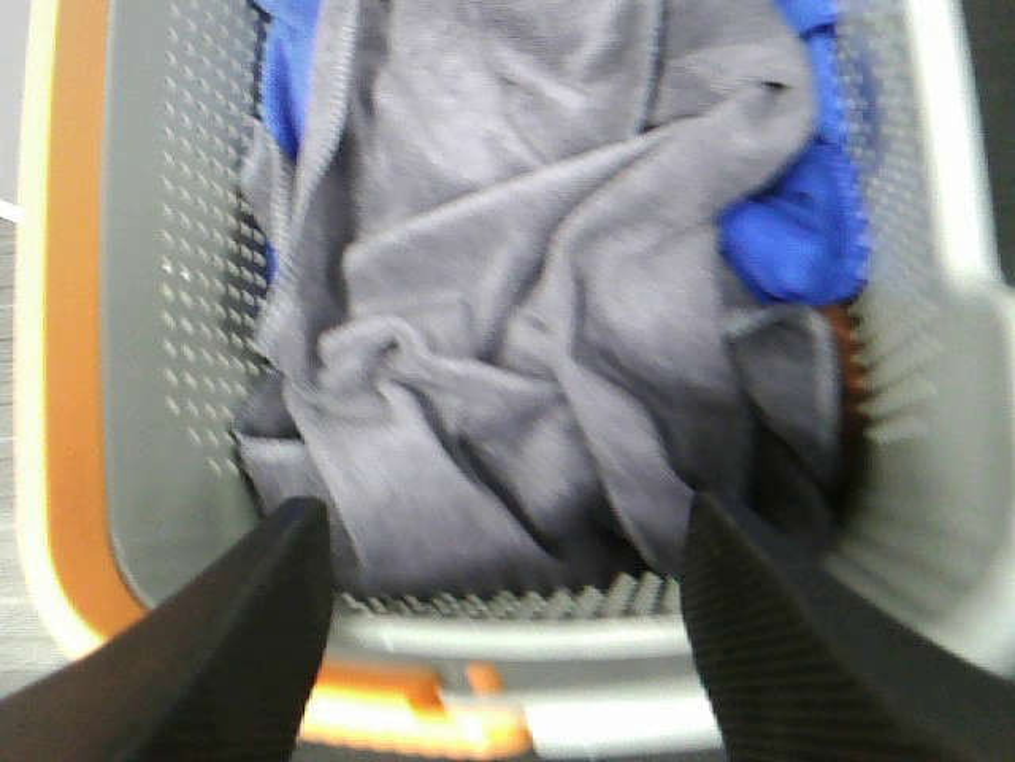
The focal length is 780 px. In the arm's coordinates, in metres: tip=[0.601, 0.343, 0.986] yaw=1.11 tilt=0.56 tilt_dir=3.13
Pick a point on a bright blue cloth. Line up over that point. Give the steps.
Bright blue cloth: pixel (803, 238)
Where the gripper would land: (614, 500)
Offset right in the image ≈ 0.066 m
Offset up in the image ≈ 0.093 m
Image right, in the arm's axes = (cos(yaw), sin(yaw)) = (cos(1.11), sin(1.11)) = (0.445, 0.896)
Image up, in the arm's axes = (-sin(yaw), cos(yaw)) = (-0.896, 0.445)
Move = offset right · image right + offset up · image up = 0.066 · (0.445, 0.896) + 0.093 · (-0.896, 0.445) = (-0.054, 0.101) m
Target = tip + move = (0.601, 0.343) + (-0.054, 0.101) = (0.547, 0.444) m
Distance to move = √((-0.054)² + 0.101²) = 0.115 m
Lined up before moving (within 0.02 m)? 0.115 ≥ 0.02, so no
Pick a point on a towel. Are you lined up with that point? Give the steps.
Towel: pixel (508, 316)
Where the gripper would land: (614, 500)
Offset right in the image ≈ -0.041 m
Offset up in the image ≈ 0.068 m
Image right, in the arm's axes = (cos(yaw), sin(yaw)) = (cos(1.11), sin(1.11)) = (0.445, 0.896)
Image up, in the arm's axes = (-sin(yaw), cos(yaw)) = (-0.896, 0.445)
Move = offset right · image right + offset up · image up = -0.041 · (0.445, 0.896) + 0.068 · (-0.896, 0.445) = (-0.079, -0.006) m
Target = tip + move = (0.601, 0.343) + (-0.079, -0.006) = (0.522, 0.337) m
Distance to move = √((-0.079)² + (-0.006)²) = 0.079 m
Lined up (within 0.02 m)? 0.079 ≥ 0.02, so no
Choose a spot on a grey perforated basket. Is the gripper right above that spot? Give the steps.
Grey perforated basket: pixel (176, 238)
Where the gripper would land: (614, 500)
Offset right in the image ≈ -0.156 m
Offset up in the image ≈ 0.091 m
Image right, in the arm's axes = (cos(yaw), sin(yaw)) = (cos(1.11), sin(1.11)) = (0.445, 0.896)
Image up, in the arm's axes = (-sin(yaw), cos(yaw)) = (-0.896, 0.445)
Move = offset right · image right + offset up · image up = -0.156 · (0.445, 0.896) + 0.091 · (-0.896, 0.445) = (-0.151, -0.099) m
Target = tip + move = (0.601, 0.343) + (-0.151, -0.099) = (0.450, 0.244) m
Distance to move = √((-0.151)² + (-0.099)²) = 0.181 m
Lined up (within 0.02 m)? 0.181 ≥ 0.02, so no
